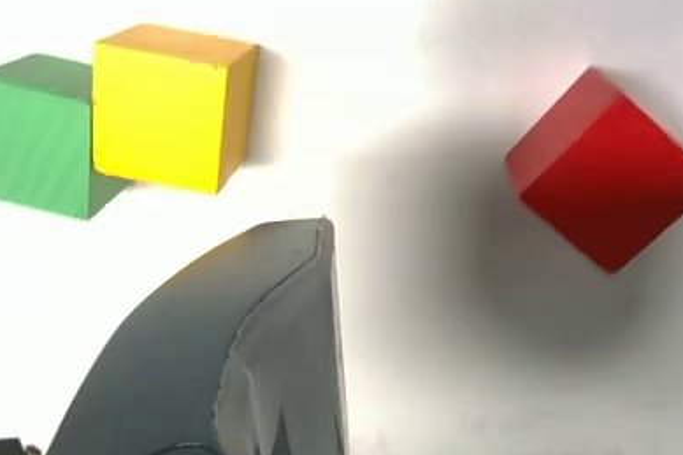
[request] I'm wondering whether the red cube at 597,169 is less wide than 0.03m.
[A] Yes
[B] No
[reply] B
